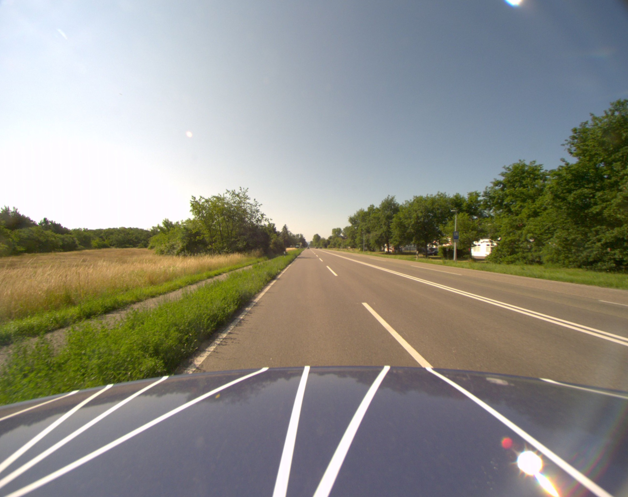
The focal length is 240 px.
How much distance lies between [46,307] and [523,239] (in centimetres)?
3125

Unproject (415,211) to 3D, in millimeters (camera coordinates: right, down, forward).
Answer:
(15895, -5831, 37625)

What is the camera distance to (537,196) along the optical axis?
78.9ft

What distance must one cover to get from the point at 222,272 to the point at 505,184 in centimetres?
3396

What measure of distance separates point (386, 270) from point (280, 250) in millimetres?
39512

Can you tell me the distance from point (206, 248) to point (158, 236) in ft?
167

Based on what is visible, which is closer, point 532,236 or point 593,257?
point 593,257

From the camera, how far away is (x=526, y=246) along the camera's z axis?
909 inches

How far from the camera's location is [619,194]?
14.0 meters

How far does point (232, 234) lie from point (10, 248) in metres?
56.8

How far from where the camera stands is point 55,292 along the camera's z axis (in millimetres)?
6367

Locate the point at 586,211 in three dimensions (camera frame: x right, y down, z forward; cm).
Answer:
(1777, -244, 1601)

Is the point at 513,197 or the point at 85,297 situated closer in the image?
the point at 85,297

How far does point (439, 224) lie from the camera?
3593 cm

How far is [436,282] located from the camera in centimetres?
1057

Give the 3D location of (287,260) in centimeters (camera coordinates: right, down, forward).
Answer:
(-248, 106, 2148)

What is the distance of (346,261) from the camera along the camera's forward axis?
78.2ft

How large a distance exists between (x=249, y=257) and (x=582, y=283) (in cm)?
2663

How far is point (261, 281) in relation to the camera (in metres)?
9.55

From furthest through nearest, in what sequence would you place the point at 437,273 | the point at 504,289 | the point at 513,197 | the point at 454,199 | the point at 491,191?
the point at 454,199 > the point at 491,191 > the point at 513,197 > the point at 437,273 > the point at 504,289

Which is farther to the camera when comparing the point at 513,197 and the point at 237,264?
the point at 513,197

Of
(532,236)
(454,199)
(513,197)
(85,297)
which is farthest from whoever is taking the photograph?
(454,199)

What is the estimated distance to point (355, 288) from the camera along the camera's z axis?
910 cm
